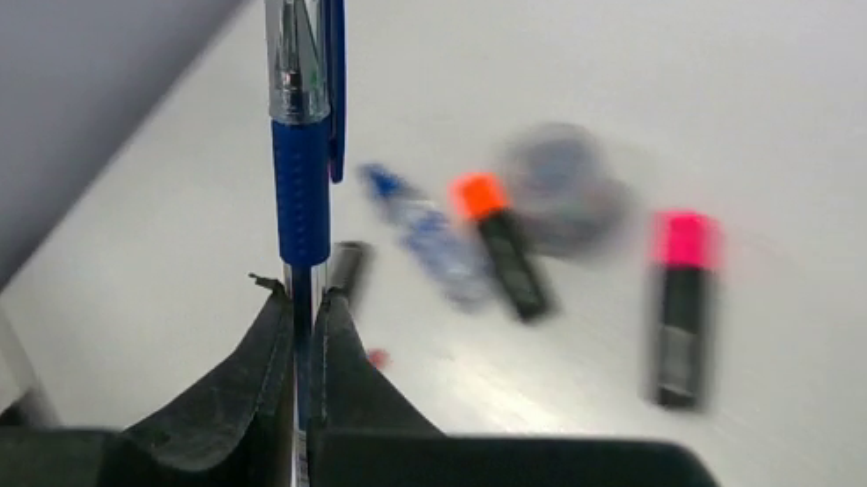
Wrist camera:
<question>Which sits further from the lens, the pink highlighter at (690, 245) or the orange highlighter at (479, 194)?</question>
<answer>Farther: the orange highlighter</answer>
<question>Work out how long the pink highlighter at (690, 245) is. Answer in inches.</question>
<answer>My estimate is 4.1 in.</answer>
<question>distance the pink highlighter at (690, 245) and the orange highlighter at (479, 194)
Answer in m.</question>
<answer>Around 0.129 m.</answer>
